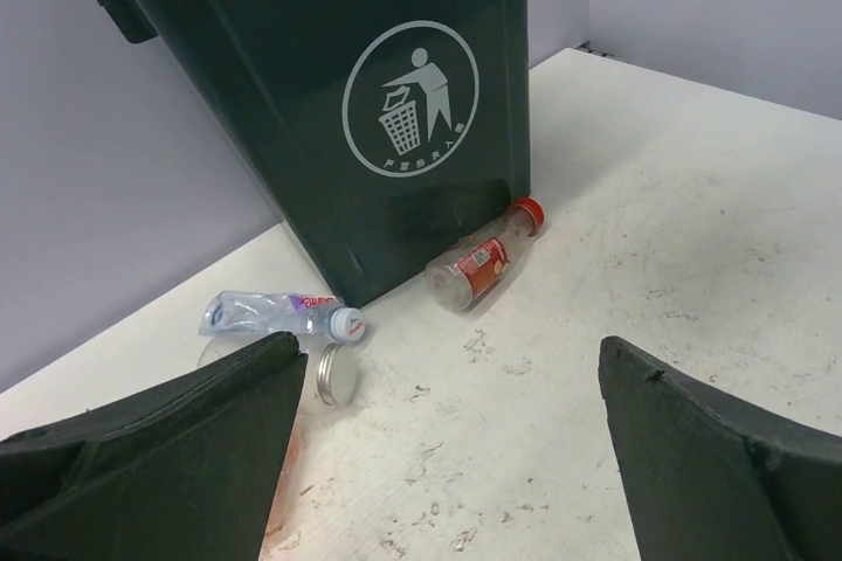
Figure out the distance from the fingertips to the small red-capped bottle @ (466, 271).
12.8 inches.
